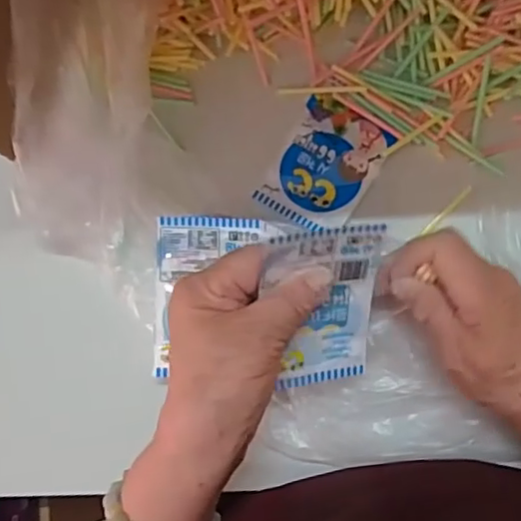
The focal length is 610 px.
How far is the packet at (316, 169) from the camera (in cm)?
41.2
